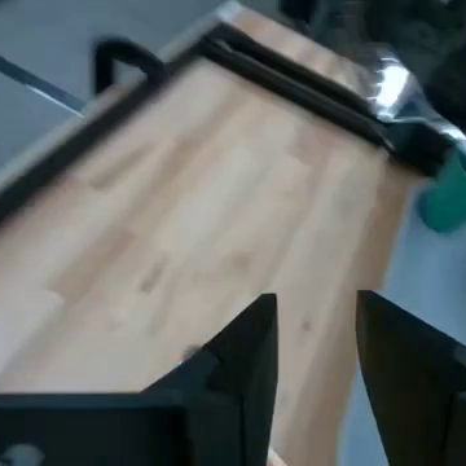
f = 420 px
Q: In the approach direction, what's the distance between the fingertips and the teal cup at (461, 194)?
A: 381 millimeters
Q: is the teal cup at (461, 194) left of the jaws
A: Nope
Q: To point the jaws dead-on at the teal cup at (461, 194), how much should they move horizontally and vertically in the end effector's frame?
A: Right: 204 millimeters, down: 65 millimeters
